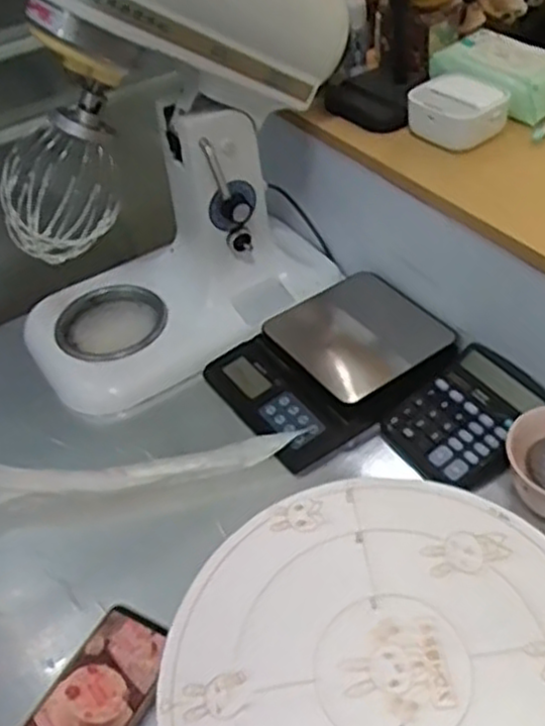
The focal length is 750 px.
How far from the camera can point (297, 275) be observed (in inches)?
37.32

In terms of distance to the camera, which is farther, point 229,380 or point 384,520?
point 229,380

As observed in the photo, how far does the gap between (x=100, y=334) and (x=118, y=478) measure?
247mm

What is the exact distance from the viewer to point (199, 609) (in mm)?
524

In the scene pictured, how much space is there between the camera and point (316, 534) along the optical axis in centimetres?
55.4

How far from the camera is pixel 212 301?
909mm

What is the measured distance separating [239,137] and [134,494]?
39.5cm

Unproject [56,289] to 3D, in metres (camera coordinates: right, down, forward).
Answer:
(-0.285, -0.098, 1.005)

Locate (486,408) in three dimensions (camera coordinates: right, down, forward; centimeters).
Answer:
(22.1, 4.7, 77.1)

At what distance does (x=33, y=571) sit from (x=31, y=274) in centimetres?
39.6

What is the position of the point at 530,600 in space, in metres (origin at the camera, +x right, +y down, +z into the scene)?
(0.172, 0.158, 0.502)

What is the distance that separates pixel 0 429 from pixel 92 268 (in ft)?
0.819

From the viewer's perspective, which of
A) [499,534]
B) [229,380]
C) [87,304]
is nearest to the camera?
[499,534]

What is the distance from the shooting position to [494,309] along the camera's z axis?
0.803 m

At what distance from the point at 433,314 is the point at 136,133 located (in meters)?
0.387

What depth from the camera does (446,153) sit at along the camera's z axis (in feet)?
2.675

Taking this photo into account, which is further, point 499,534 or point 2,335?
point 2,335

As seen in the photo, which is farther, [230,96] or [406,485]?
[230,96]

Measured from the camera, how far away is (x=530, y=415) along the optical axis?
2.364ft

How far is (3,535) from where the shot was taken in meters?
0.770

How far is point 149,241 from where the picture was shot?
1.036 meters

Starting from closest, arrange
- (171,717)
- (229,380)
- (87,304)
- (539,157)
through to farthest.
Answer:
(171,717) → (539,157) → (229,380) → (87,304)

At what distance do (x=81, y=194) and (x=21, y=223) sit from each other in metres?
0.071
